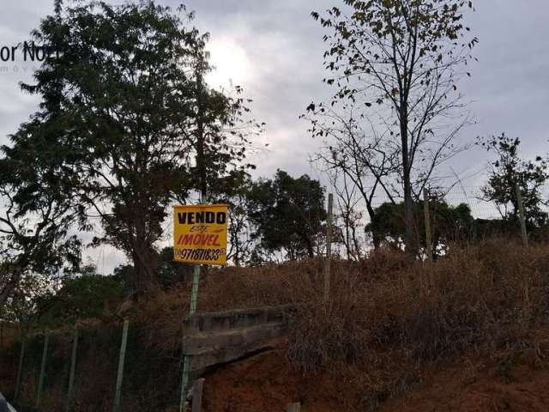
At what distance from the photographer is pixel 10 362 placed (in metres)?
20.2

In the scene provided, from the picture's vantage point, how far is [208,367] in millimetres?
8852

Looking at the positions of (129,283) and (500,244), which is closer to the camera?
(500,244)

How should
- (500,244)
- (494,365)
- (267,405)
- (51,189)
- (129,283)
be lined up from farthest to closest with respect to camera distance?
1. (129,283)
2. (51,189)
3. (500,244)
4. (267,405)
5. (494,365)

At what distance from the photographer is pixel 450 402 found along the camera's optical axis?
22.1 feet

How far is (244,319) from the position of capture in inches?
360

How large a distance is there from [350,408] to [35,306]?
57.1ft

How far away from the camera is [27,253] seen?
2250 cm

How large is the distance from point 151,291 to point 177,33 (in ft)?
30.7

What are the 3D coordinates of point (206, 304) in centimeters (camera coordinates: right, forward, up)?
(-133, 1160, -191)

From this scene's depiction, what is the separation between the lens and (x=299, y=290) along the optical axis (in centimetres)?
977

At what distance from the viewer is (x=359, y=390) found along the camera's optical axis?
7836mm

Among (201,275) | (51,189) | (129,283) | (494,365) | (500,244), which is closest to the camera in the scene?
(494,365)

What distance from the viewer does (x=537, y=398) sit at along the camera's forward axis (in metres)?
6.25

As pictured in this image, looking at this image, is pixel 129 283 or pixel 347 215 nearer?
pixel 347 215

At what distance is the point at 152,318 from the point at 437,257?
616 centimetres

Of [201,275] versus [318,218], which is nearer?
[201,275]

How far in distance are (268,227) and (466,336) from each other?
20294 mm

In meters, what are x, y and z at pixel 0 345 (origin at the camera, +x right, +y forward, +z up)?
(-9.76, 21.23, -4.97)

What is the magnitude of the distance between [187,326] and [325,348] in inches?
82.1

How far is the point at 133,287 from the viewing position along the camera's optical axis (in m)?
20.3

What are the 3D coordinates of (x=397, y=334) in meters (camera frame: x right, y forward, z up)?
(1.76, 8.51, -1.83)

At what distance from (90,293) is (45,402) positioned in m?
6.89
